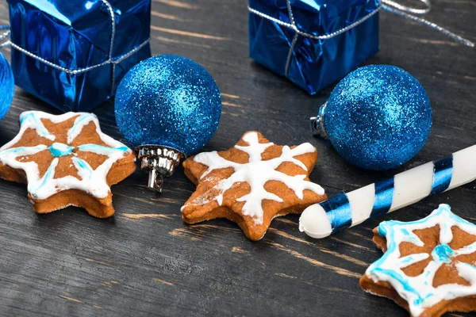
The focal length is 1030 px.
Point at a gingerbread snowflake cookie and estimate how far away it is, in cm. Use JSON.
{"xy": [251, 184], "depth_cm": 46.2}
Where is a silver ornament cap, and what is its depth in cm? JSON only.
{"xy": [158, 163], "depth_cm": 47.1}
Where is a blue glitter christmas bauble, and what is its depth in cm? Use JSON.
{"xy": [378, 117], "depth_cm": 45.9}
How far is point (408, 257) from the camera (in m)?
0.428
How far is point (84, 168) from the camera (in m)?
0.463
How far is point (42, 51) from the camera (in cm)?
50.0
